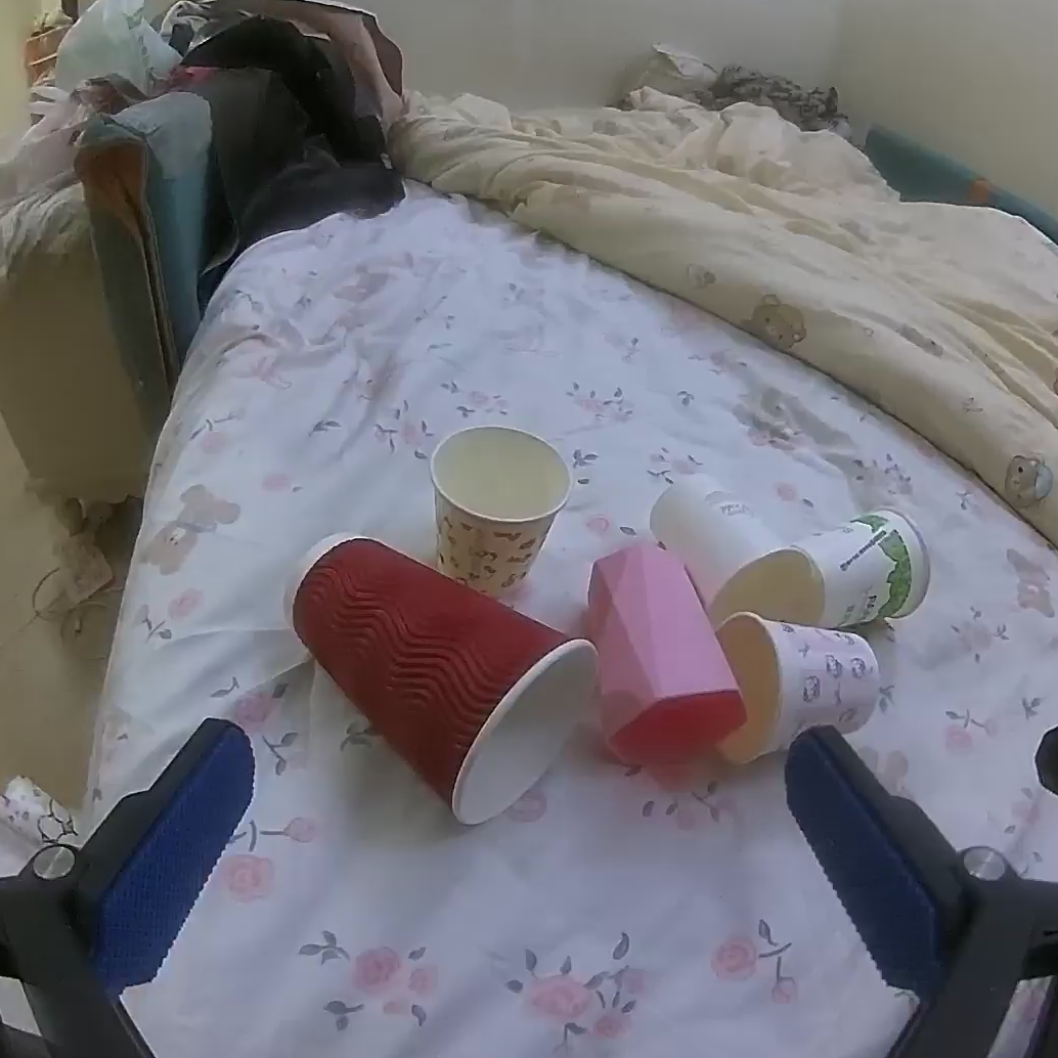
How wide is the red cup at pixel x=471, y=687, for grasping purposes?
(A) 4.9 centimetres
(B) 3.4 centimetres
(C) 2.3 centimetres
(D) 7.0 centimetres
(D)
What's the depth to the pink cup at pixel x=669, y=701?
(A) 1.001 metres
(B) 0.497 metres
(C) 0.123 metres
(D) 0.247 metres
(D)
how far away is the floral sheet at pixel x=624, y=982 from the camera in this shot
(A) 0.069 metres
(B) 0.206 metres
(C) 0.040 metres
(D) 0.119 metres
(B)
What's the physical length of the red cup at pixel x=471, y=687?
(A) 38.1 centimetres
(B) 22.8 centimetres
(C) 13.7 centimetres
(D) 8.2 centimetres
(C)
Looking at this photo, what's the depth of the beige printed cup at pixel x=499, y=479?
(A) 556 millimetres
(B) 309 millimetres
(B)
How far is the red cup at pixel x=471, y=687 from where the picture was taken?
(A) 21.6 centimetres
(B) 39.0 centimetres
(A)
